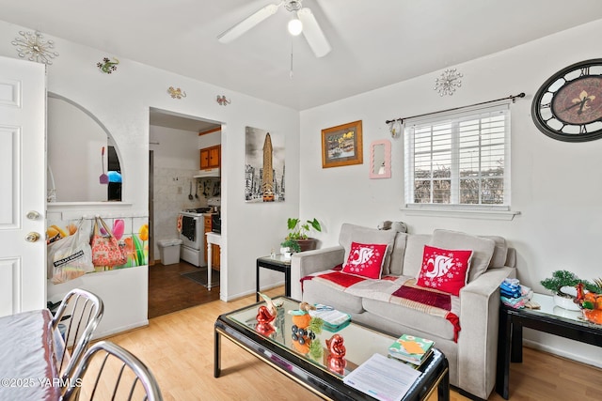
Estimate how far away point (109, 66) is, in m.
2.48
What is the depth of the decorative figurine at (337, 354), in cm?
146.2
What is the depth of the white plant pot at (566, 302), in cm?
181.9
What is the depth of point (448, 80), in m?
2.77
